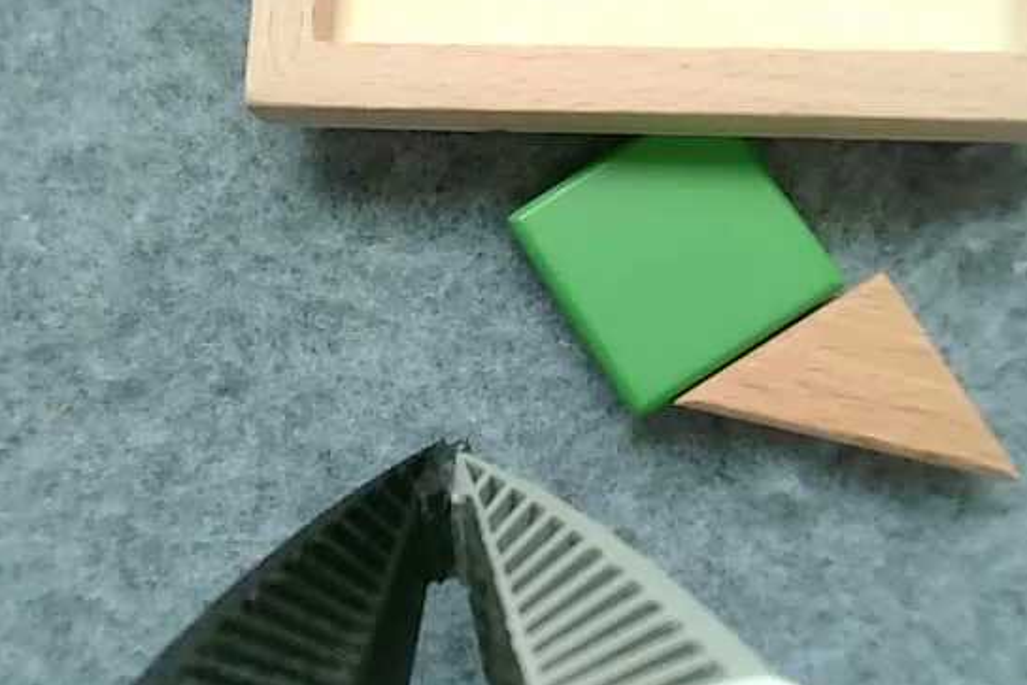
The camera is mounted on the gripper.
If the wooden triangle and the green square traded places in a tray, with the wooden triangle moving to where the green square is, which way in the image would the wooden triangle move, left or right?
Left

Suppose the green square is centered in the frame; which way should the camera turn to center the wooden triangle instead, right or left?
Right

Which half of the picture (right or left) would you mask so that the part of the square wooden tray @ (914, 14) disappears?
Right

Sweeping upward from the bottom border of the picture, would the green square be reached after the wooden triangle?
Yes

